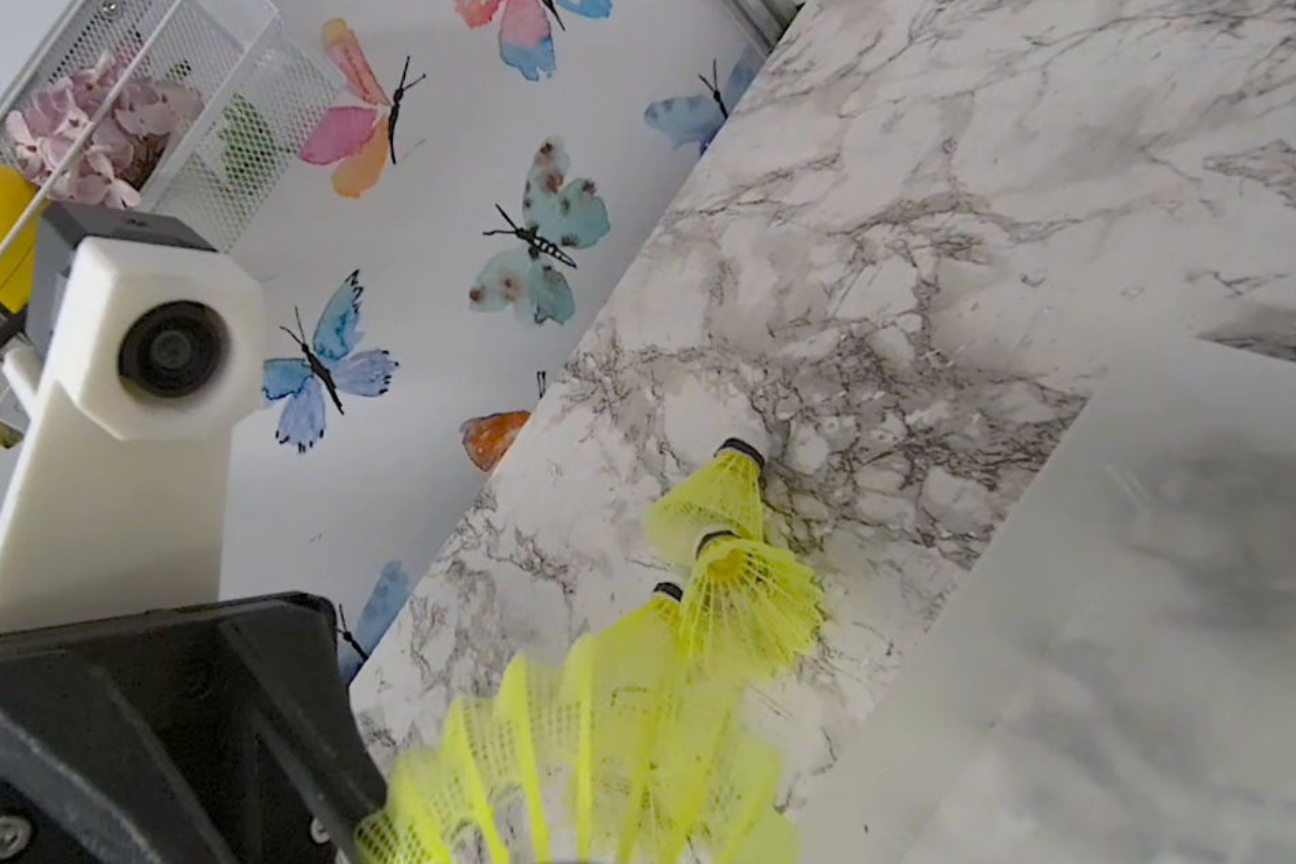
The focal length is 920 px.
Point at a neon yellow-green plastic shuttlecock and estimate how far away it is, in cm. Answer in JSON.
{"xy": [714, 504], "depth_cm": 44.0}
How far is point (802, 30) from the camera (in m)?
0.70
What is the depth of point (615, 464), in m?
0.59
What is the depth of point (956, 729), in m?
0.32
